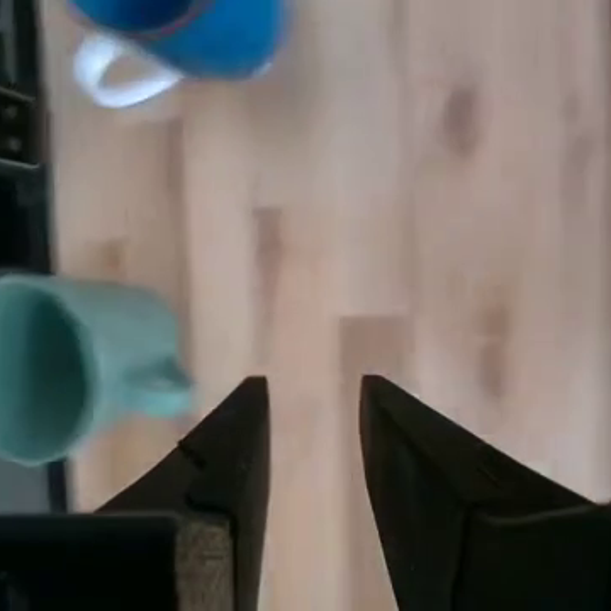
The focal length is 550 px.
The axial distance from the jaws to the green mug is 19.8 centimeters.
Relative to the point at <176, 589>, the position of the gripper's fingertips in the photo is higher.
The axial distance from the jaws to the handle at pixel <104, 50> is 17.5 centimeters.
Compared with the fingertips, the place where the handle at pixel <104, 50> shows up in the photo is higher.
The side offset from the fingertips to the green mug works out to 13.3 centimeters to the left.
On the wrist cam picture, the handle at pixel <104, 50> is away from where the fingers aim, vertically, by 7.8 centimeters up.
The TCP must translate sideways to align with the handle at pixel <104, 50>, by 8.4 centimeters to the left.
